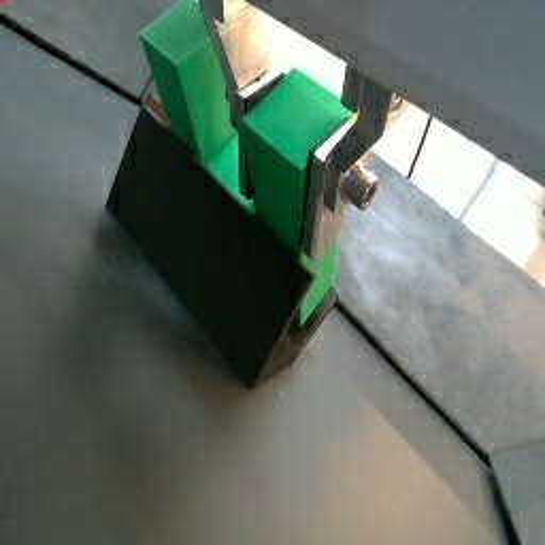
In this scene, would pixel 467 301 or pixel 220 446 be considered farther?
pixel 467 301

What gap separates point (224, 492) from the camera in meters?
0.103

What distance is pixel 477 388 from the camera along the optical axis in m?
0.333

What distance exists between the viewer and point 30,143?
18.9 centimetres

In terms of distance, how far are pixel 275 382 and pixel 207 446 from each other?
64 millimetres

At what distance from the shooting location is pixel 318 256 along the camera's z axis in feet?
0.434

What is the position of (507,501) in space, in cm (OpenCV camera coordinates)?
(17.3, 12.2, 23.7)

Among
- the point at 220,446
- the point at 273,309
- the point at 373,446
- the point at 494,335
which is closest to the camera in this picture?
the point at 220,446

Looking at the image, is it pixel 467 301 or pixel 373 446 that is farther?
pixel 467 301

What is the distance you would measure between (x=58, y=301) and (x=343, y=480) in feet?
0.419

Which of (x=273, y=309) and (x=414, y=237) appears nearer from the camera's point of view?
(x=273, y=309)

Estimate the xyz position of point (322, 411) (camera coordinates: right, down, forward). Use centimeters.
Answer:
(3.1, 5.6, 18.0)

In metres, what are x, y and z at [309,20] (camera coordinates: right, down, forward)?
(0.010, -0.044, 0.076)

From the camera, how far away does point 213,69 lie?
156 millimetres

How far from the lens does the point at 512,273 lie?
0.402m

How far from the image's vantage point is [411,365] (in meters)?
0.340

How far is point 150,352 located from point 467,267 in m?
0.398

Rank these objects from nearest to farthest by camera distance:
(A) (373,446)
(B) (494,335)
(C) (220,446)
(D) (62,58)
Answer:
(C) (220,446) < (A) (373,446) < (B) (494,335) < (D) (62,58)

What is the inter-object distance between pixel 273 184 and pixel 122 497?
92 millimetres

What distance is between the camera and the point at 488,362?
0.346 meters

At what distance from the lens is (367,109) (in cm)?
9.6

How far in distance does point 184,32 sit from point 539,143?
0.468 feet

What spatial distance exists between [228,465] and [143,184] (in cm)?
12.1
